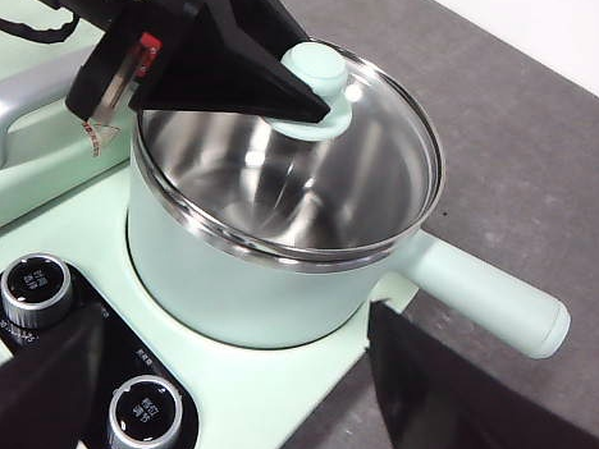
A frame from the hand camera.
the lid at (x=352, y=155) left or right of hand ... right
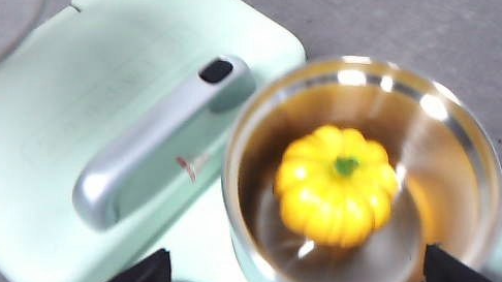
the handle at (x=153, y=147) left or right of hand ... left
